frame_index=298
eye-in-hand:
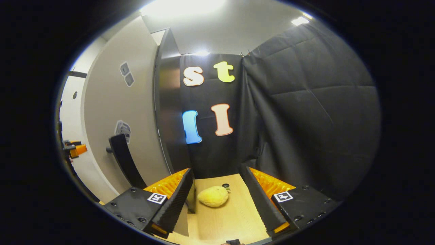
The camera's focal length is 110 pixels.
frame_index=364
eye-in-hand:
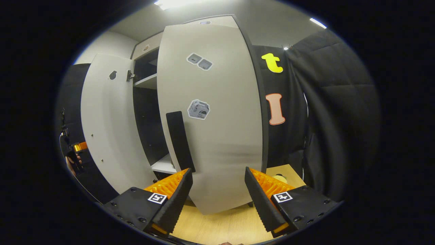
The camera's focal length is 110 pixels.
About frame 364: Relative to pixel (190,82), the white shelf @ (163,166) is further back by 15.7 cm.
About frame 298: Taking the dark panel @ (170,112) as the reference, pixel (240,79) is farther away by 54.5 cm.
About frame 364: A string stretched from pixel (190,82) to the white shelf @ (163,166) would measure 41.5 cm.
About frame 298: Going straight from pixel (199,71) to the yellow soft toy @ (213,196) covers 107.2 cm.
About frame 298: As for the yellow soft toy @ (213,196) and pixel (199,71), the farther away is pixel (199,71).
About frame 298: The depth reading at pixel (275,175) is 68.0 cm.
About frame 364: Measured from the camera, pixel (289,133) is 83.8 cm away.
